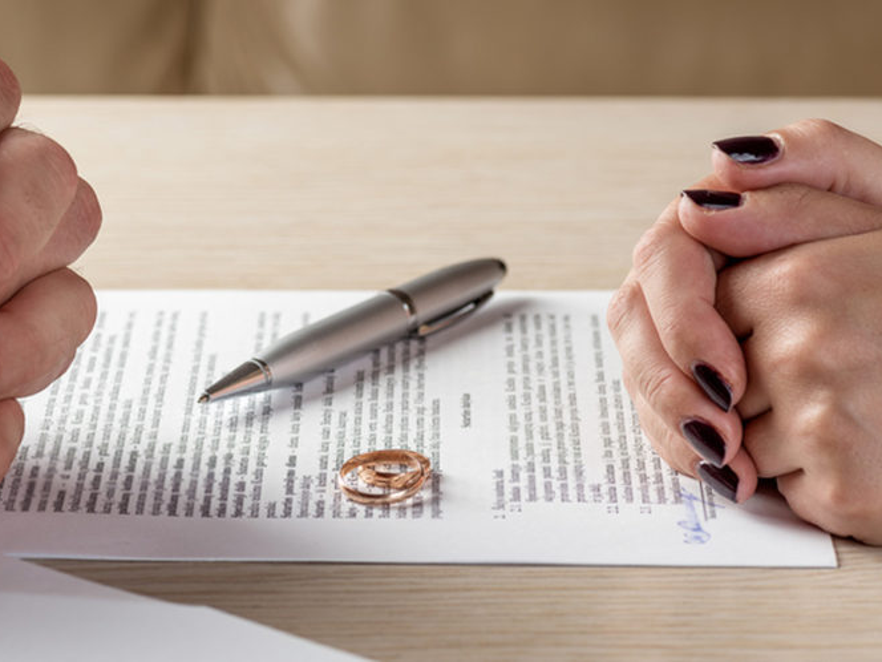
the silver pen near (367,326) width across ... 0.013 meters
the pair of gold rings end-to-end length ... 0.025 meters
measured depth of the document near (287,447) ... 0.571 meters
